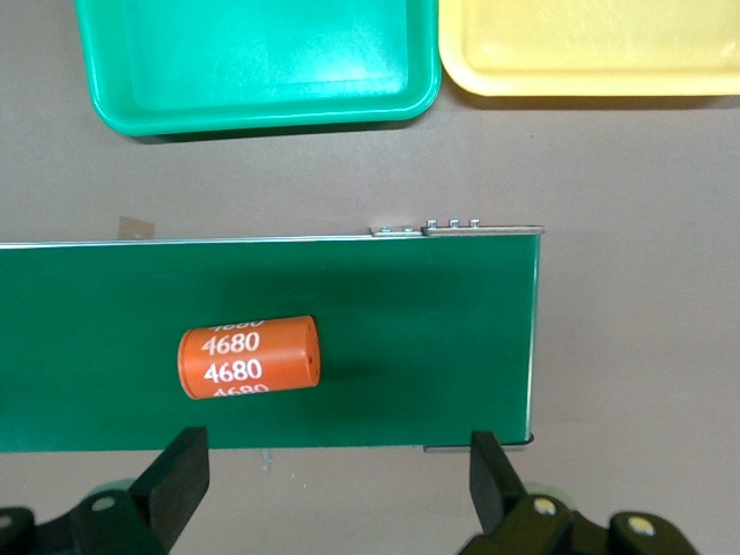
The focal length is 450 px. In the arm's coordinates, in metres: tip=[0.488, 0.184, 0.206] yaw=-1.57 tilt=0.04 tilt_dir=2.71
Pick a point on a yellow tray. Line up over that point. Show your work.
Yellow tray: pixel (502, 46)
Where the gripper would land: (358, 335)
Gap right in the image ≈ 0.110 m
Gap up in the image ≈ 0.205 m
Image right, in the arm's axes = (cos(yaw), sin(yaw)) = (cos(-1.57), sin(-1.57)) = (0.001, -1.000)
Image up, in the arm's axes = (-sin(yaw), cos(yaw)) = (1.000, 0.001)
Move = gap right * image right + gap up * image up = 0.110 * (0.001, -1.000) + 0.205 * (1.000, 0.001) = (0.205, -0.110) m
Goal = tip + move = (0.488, 0.184) + (0.205, -0.110) = (0.693, 0.074) m
Length of the move = sqrt(0.205^2 + (-0.110)^2) = 0.233 m
Lined up to begin with (within 0.02 m)? 0.233 >= 0.02, so no
